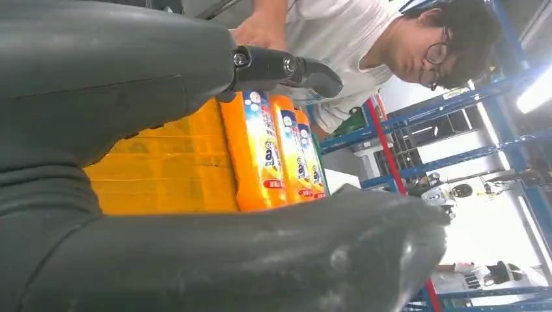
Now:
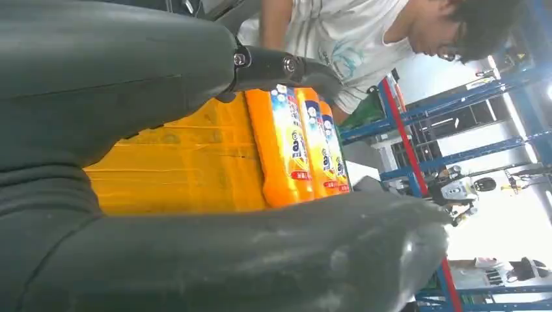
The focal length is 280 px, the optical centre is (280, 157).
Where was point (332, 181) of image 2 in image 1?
[308, 189]
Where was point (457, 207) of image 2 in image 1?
hidden
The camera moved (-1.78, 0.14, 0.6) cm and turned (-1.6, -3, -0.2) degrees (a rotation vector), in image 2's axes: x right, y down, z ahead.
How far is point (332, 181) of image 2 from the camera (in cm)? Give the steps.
Match in image 1: (308, 189)
Lens distortion: small
With the camera's turn undone = (308, 189) rotated by (1.6, 3, 0.2) degrees = (323, 181)
Parallax in x = 323 − 332 = -9 px, too small to triangulate
Depth by eye ≈ 50.7 cm
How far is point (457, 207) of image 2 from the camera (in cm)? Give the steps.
Match in image 1: hidden, so can't triangulate
Depth by eye ≈ 341.8 cm
